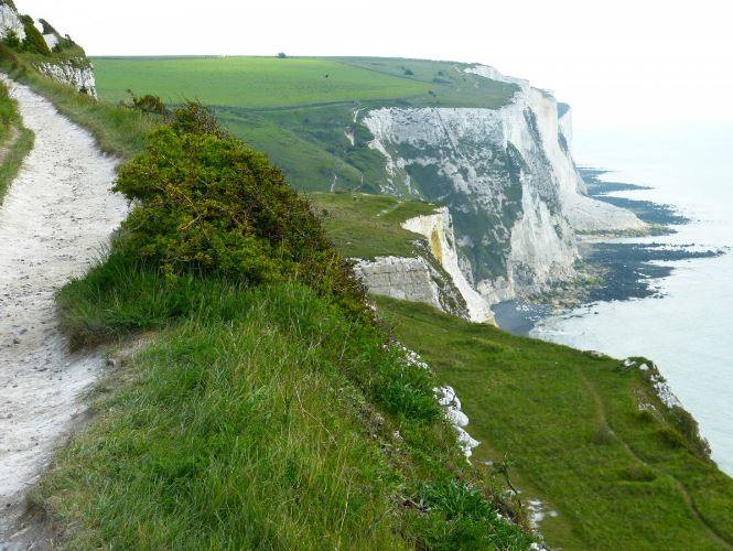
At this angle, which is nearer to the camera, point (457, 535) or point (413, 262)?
point (457, 535)

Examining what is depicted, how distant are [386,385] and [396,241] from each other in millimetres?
41687

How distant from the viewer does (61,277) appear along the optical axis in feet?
39.1

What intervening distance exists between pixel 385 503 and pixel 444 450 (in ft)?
12.7

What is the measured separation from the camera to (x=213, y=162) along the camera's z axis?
11297 millimetres

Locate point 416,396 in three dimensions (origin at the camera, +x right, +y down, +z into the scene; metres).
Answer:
(0.80, 1.95, 9.74)

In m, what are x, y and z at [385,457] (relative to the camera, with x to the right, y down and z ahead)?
(0.22, 2.19, 7.25)

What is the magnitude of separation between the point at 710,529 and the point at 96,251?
22.8 meters

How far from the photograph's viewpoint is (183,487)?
5.19 metres

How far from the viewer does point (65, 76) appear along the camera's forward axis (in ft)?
181

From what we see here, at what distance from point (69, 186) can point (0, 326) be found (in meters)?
11.1

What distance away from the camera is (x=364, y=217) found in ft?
191

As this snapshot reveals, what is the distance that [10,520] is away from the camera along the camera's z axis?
519 centimetres

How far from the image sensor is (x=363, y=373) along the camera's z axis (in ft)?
30.7

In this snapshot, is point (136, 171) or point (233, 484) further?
point (136, 171)

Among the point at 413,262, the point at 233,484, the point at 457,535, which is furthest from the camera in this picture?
the point at 413,262

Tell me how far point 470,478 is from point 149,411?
5287mm

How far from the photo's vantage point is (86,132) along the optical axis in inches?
1055

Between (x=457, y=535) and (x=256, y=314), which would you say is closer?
(x=457, y=535)

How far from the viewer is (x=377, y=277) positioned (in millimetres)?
46188

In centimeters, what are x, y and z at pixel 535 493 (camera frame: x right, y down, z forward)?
(654, 845, 2345)

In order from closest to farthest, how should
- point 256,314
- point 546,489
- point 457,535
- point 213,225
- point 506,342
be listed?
point 457,535
point 256,314
point 213,225
point 546,489
point 506,342

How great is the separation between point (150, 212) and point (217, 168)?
1902mm
